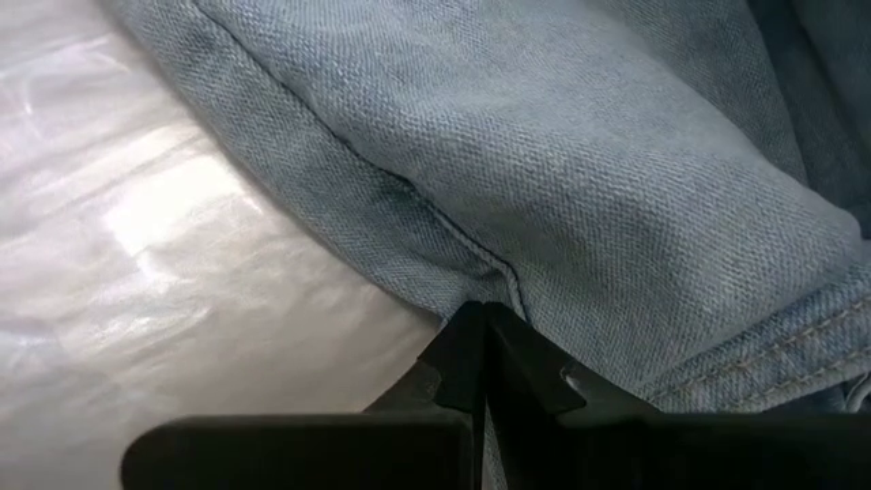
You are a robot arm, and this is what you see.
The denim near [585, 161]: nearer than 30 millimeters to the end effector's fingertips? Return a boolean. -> False
